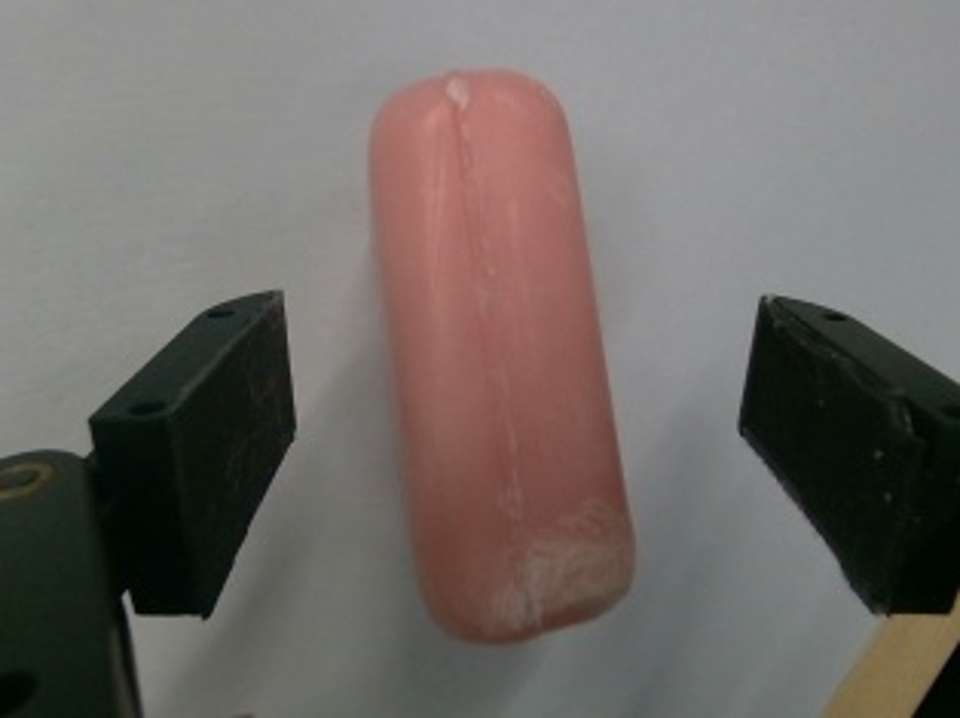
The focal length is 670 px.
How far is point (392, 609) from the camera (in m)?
0.131
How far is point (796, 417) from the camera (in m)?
0.094
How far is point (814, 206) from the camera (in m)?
0.157
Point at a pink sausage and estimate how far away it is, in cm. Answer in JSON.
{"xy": [515, 487], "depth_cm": 8.3}
